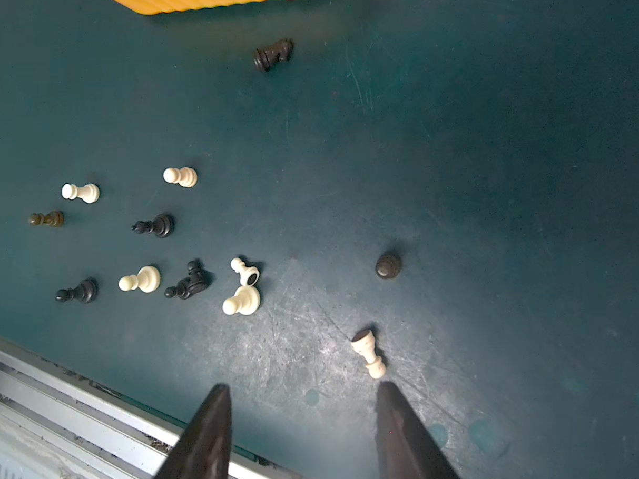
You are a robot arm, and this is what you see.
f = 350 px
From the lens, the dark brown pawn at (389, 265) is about 23.9 cm away.
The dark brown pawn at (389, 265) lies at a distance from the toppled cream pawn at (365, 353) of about 6.0 cm.
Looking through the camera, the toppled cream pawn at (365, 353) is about 25.2 cm away.
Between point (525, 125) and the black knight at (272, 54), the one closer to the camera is point (525, 125).
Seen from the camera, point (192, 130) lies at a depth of 30.1 cm.
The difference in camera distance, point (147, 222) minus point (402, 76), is 3.8 cm.
